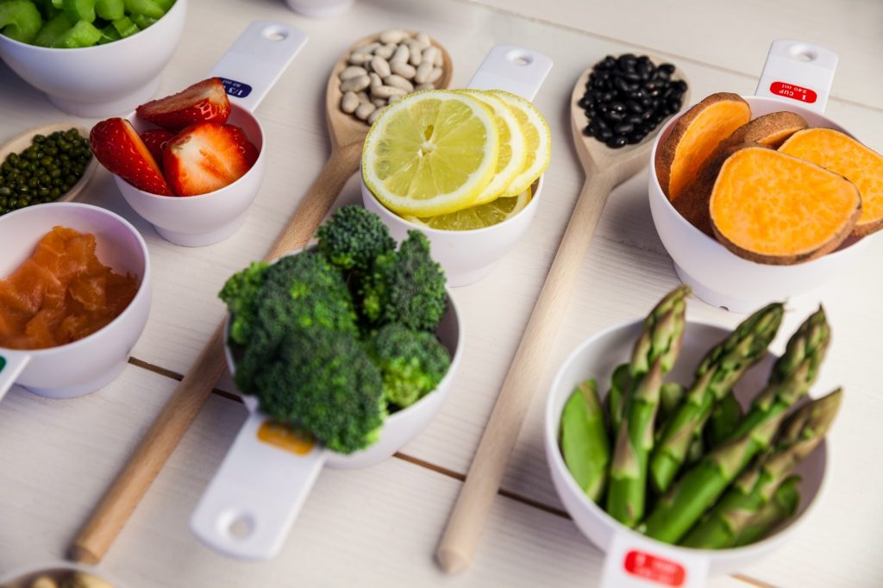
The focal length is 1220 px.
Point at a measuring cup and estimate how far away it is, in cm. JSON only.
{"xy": [296, 465], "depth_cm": 42.5}
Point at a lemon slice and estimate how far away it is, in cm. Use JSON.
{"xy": [431, 153], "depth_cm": 51.3}
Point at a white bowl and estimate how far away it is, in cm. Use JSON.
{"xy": [690, 357], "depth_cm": 48.1}
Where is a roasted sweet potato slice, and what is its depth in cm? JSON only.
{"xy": [781, 208], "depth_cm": 49.5}
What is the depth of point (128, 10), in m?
0.583
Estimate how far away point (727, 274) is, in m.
0.506
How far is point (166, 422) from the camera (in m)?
0.490
